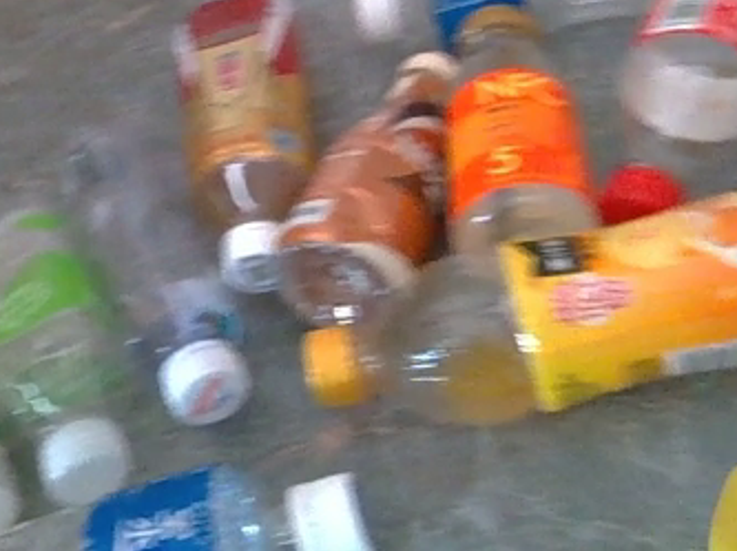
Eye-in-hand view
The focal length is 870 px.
Input: Still short of the brown bottle located at (361, 231) after the jaws advance 10cm straight ahead?
A) No B) Yes
Output: B) Yes
Input: Give me the side offset to the orange-label bottle located at (514, 131), measured from the fingertips.
A) 9.6cm to the right B) 9.6cm to the left
Output: A) 9.6cm to the right
Input: Please report the left/right offset of the brown bottle located at (361, 231) from the gripper.
A) 3.2cm to the left B) 3.2cm to the right
Output: B) 3.2cm to the right
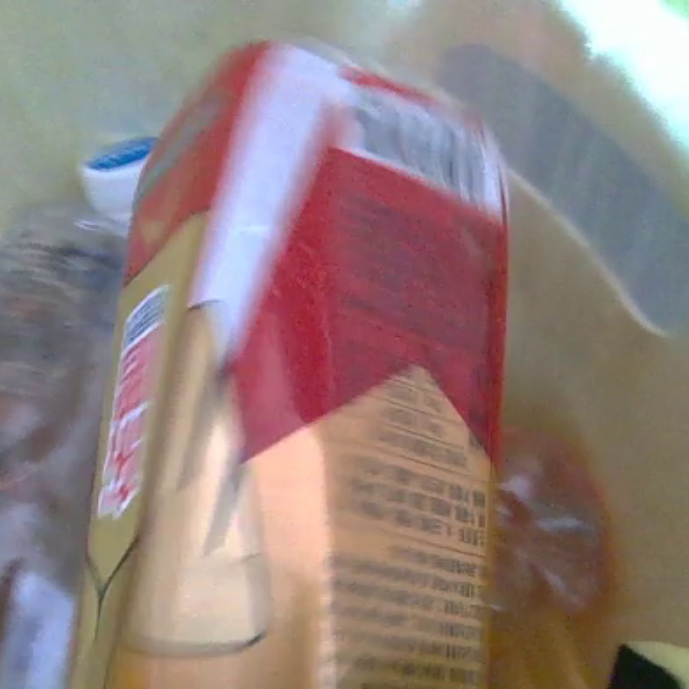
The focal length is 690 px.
Input: Still short of the round pale bag-lined bin located at (684, 264) after the jaws advance 14cm straight ahead?
A) No B) Yes
Output: A) No
Input: Give me the side offset to the round pale bag-lined bin located at (684, 264), measured from the fingertips.
A) 7.8cm to the left B) 7.8cm to the right
Output: B) 7.8cm to the right
